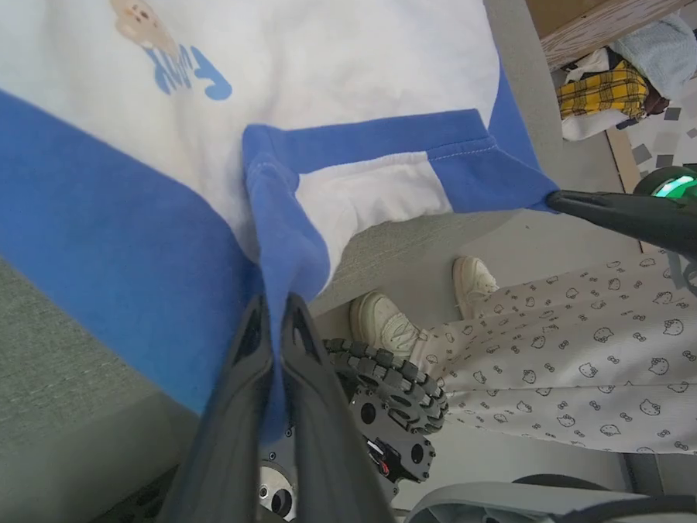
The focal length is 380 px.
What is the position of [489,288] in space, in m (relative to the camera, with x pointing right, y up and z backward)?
(0.298, -0.057, -0.874)

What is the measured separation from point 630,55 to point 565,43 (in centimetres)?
23.7

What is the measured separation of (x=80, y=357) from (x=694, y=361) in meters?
0.53

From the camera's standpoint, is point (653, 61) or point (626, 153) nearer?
point (653, 61)

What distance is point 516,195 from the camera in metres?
0.25

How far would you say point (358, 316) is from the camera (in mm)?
704

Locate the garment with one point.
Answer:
(340, 43)

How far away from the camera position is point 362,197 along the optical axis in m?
0.21

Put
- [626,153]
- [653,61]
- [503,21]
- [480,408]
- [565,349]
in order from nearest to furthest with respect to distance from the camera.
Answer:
[503,21] < [565,349] < [480,408] < [653,61] < [626,153]

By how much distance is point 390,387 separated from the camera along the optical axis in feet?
1.64

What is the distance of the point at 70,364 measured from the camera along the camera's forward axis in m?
0.13

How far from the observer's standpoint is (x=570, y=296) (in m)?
0.55

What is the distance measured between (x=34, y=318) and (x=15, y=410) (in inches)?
1.35

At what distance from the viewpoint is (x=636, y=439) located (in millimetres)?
448

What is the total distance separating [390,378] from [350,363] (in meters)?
0.06

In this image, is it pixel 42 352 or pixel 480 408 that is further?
pixel 480 408

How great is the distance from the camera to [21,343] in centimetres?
12.1

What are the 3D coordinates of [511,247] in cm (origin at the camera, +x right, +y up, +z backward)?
(45.6, 4.1, -116.0)
